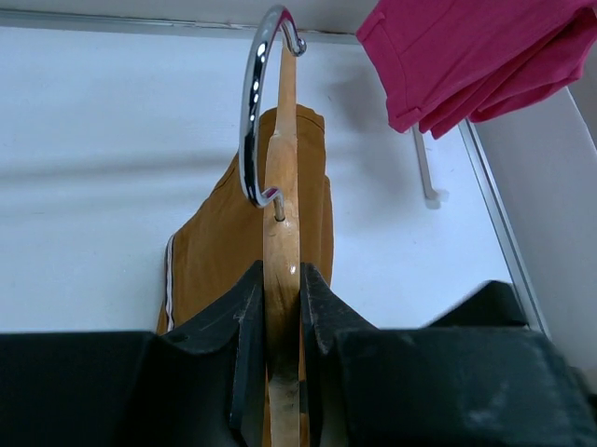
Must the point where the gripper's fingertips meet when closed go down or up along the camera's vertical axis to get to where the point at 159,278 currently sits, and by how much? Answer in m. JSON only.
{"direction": "down", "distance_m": 0.048}

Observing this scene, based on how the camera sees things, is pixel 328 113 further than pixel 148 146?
Yes

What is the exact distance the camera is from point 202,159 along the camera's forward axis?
52.8 centimetres

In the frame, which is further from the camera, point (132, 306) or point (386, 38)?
point (386, 38)

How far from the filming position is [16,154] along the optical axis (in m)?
0.453

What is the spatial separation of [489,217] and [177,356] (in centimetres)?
72.9

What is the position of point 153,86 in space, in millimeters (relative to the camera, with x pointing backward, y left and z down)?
(-537, 219, -212)

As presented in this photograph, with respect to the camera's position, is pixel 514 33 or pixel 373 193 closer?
pixel 514 33

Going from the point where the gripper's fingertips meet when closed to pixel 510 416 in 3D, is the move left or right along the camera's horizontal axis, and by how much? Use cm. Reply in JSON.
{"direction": "right", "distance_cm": 2.3}

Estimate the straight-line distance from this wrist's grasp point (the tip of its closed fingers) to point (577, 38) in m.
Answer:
0.379

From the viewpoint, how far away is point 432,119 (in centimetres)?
51.1

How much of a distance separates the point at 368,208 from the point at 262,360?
505mm

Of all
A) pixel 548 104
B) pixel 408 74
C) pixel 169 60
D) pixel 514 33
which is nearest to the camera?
pixel 514 33

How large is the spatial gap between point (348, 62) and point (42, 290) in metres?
0.596

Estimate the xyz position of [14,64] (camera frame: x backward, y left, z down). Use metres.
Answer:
(-0.484, 0.384, -0.220)

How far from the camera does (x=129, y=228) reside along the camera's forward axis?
0.470 metres

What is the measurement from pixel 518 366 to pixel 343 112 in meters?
0.641

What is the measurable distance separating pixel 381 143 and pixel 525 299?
1.282 ft

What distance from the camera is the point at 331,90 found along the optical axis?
63.9 cm

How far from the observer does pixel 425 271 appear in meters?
0.593

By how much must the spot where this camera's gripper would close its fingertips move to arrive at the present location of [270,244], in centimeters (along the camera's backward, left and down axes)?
(2.4, 0.5, -1.1)

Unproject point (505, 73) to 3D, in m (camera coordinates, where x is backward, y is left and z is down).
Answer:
(-0.402, -0.227, -0.174)

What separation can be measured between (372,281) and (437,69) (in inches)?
12.02

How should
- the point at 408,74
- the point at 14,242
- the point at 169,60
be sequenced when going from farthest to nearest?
1. the point at 169,60
2. the point at 408,74
3. the point at 14,242

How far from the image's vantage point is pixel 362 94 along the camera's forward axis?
25.91 inches

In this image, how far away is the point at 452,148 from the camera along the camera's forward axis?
0.690 metres

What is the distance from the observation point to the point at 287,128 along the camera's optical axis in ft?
0.472
